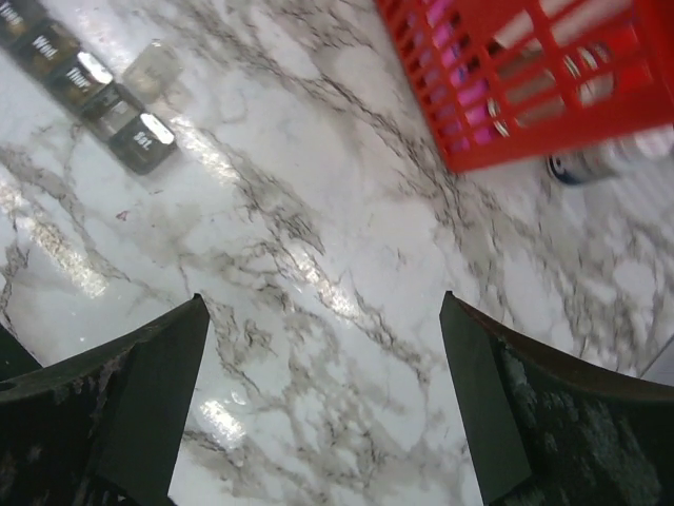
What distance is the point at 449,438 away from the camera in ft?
1.169

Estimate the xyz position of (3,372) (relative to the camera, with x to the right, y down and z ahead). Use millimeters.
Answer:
(-234, 82, 285)

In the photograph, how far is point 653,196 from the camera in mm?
415

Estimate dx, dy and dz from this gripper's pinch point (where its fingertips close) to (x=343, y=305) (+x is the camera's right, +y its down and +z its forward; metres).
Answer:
(0.009, 0.021, 0.190)

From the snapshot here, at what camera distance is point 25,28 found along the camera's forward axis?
27.4 centimetres

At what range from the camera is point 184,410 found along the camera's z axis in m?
0.128

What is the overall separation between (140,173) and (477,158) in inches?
9.60

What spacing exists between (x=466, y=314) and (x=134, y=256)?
264mm

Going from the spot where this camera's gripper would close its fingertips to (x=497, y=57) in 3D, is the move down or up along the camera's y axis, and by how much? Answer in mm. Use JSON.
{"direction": "up", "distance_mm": 133}

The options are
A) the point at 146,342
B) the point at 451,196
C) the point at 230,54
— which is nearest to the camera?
the point at 146,342

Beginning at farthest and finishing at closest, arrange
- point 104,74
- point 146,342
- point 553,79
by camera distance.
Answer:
1. point 104,74
2. point 553,79
3. point 146,342

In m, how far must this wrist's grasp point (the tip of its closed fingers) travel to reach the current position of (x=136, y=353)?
0.066

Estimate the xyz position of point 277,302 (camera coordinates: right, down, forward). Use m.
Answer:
(-0.049, 0.037, 0.327)

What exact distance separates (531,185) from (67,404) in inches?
15.55

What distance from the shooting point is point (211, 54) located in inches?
12.69

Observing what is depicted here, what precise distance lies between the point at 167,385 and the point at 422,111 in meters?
0.311

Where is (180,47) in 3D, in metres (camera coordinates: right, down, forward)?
(-0.123, -0.160, 0.318)

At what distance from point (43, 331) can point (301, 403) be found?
195 mm

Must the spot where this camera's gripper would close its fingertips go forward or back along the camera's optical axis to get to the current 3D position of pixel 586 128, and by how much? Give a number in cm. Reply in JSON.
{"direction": "forward", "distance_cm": 5.4}

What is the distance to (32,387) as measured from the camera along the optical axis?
77 mm

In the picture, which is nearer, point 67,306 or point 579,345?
point 67,306

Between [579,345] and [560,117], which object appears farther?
[579,345]

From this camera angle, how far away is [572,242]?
0.391 m

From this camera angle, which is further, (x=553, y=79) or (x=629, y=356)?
(x=629, y=356)

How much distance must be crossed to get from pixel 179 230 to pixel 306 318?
0.120 m

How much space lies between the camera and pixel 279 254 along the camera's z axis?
0.329 meters

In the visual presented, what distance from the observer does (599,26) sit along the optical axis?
0.555 ft
